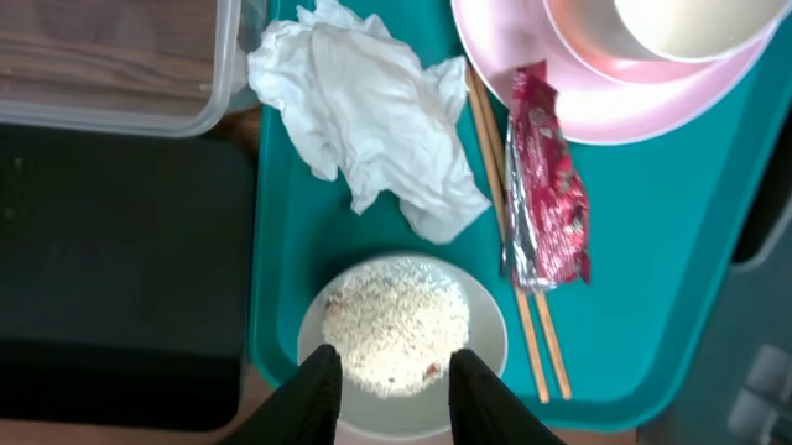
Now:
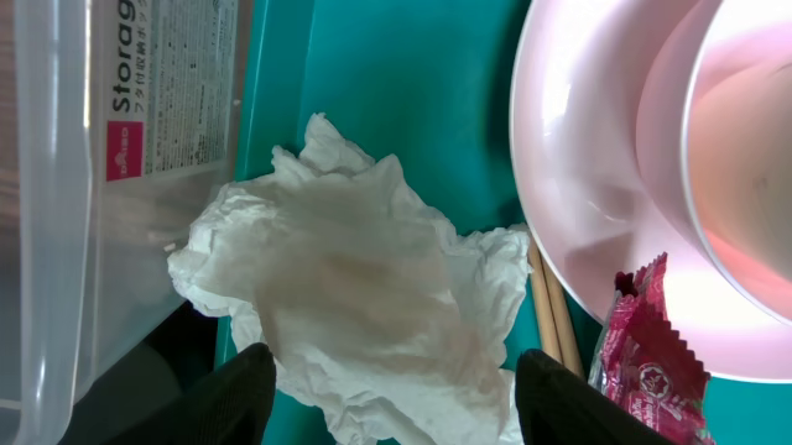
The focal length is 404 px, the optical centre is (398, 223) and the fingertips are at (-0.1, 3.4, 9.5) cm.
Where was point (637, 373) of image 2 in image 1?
[528, 116]
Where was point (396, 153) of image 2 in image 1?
[377, 13]
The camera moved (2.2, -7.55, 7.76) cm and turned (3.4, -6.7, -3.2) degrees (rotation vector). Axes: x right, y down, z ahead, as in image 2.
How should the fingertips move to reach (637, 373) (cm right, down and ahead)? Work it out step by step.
In image 1: (528, 116)
Lens distortion: small
Without the rotation = (528, 116) rotated by (-3.4, 6.7, 3.2) degrees = (586, 146)
Shift in y = 146 − 373 = -227 px
Pixels from centre = 146 − 223 = -77 px
Depth = (focal length × move down − pixels from centre × move ahead) ÷ shift = (404 × (-7.55) − (-77) × 7.76) ÷ (-227) = (-3050.2 − (-597.52)) ÷ (-227) = -2452.68 ÷ (-227) = 10.8 cm
Right of the camera = (x − centre x) × depth ÷ focal length = (637 − 398) × 10.8 ÷ 404 = 6.4 cm
Down from the camera = (y − centre y) × depth ÷ focal length = (373 − 223) × 10.8 ÷ 404 = 4.0 cm
From the fingertips = (right, down, depth) − fingertips = (6.4, 4.0, 10.8) − (-0.1, 3.4, 9.5) = (6.5, 0.6, 1.3) cm
Would closing now pinch that exact spot? no
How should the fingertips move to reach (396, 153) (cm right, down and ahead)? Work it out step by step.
In image 1: (377, 13)
Lens distortion: small
Without the rotation = (377, 13) rotated by (-3.4, 6.7, 3.2) degrees = (435, 43)
Shift in y = 43 − 153 = -110 px
Pixels from centre = 43 − 223 = -180 px
Depth = (focal length × move down − pixels from centre × move ahead) ÷ shift = (404 × (-7.55) − (-180) × 7.76) ÷ (-110) = (-3050.2 − (-1396.8)) ÷ (-110) = -1653.4 ÷ (-110) = 15.0 cm
Right of the camera = (x − centre x) × depth ÷ focal length = (396 − 398) × 15.0 ÷ 404 = -0.1 cm
Down from the camera = (y − centre y) × depth ÷ focal length = (153 − 223) × 15.0 ÷ 404 = -2.6 cm
From the fingertips = (right, down, depth) − fingertips = (-0.1, -2.6, 15.0) − (-0.1, 3.4, 9.5) = (0.0, -6.0, 5.5) cm
Would closing now pinch that exact spot? no
